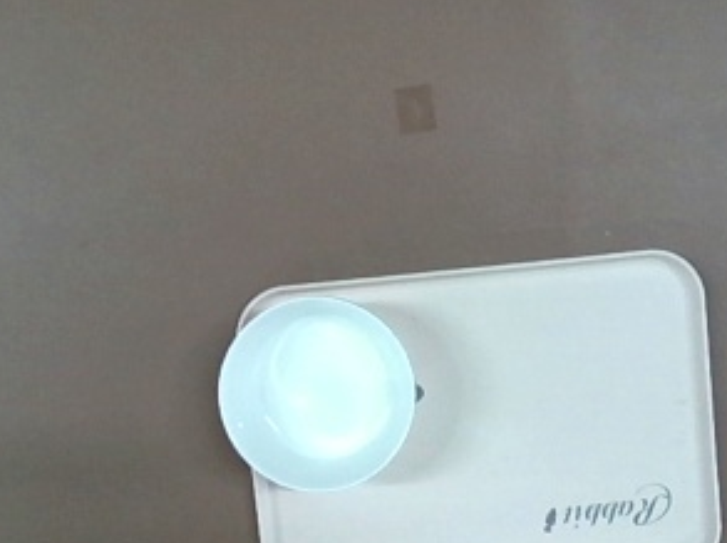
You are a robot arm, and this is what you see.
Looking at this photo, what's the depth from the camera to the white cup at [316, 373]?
Roughly 61.5 cm
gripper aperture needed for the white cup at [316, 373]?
Roughly 12.0 cm
